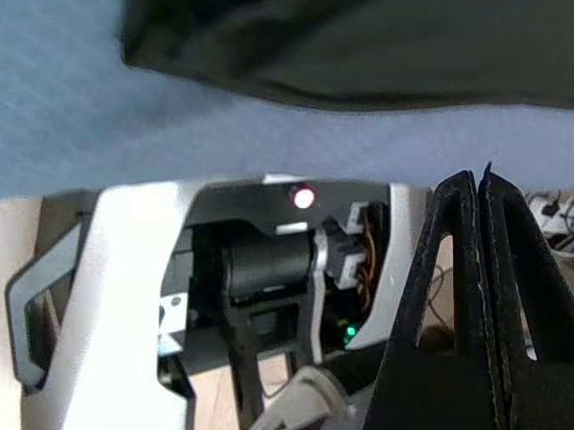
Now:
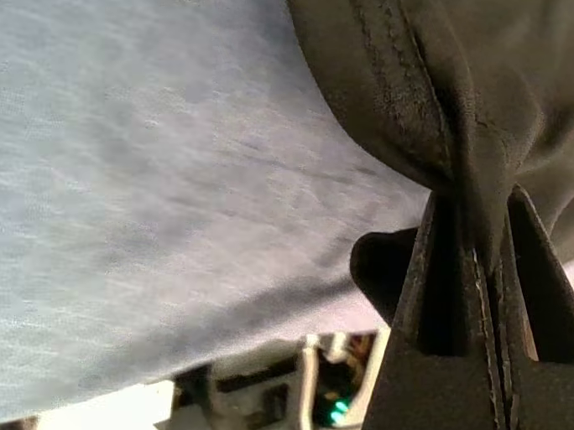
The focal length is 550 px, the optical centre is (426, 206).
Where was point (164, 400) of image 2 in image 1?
[179, 311]
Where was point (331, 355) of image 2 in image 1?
[341, 283]
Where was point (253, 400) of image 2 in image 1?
[267, 322]
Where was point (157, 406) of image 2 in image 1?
[174, 316]
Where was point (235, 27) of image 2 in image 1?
out of view
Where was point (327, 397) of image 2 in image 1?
[338, 324]
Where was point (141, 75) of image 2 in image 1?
out of view
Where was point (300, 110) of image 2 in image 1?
out of view
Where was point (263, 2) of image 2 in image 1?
out of view
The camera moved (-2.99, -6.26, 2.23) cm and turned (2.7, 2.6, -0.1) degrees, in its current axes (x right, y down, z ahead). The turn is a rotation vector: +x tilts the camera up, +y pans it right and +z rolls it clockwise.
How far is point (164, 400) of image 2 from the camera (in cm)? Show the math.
In image 1: (179, 311)
Lens distortion: small
Corrected for the turn = (179, 311) rotated by (-2.7, -2.6, 0.1) degrees = (145, 340)
Parallax in y = 340 - 400 = -60 px
Pixels from centre = 340 - 206 = 134 px
Depth = (focal length · move down - pixels from centre · move ahead) / parallax = (550 · (-6.26) - 134 · 2.23) / (-60) = (-3443 - 298.82) / (-60) = -3741.82 / (-60) = 62.4 cm
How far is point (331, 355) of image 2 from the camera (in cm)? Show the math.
In image 1: (341, 283)
Lens distortion: small
Corrected for the turn = (341, 283) rotated by (-2.7, -2.6, 0.1) degrees = (314, 310)
Parallax in y = 310 - 355 = -45 px
Pixels from centre = 310 - 206 = 104 px
Depth = (focal length · move down - pixels from centre · move ahead) / parallax = (550 · (-6.26) - 104 · 2.23) / (-45) = (-3443 - 231.92) / (-45) = -3674.92 / (-45) = 81.7 cm
